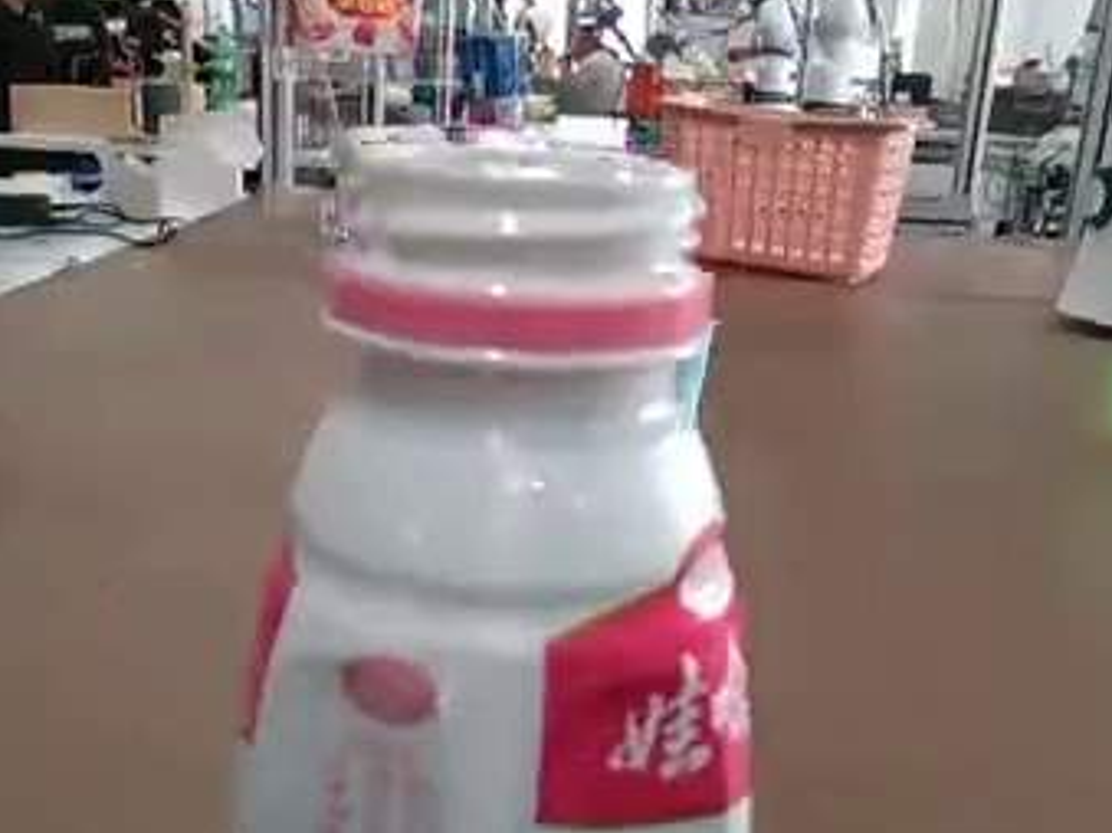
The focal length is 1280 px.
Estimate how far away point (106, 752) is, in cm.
38.2
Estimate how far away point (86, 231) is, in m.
1.39
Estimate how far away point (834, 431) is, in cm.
79.0
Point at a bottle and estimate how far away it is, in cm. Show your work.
Pixel: (490, 778)
Edges: (247, 698), (749, 698)
Size in the image = 749 - 247 = 502 px
Physical size ≈ 5.2 cm
Distance from the camera = focal length × physical size / size in the image = 1280 × 5.2 / 502 = 13.3 cm
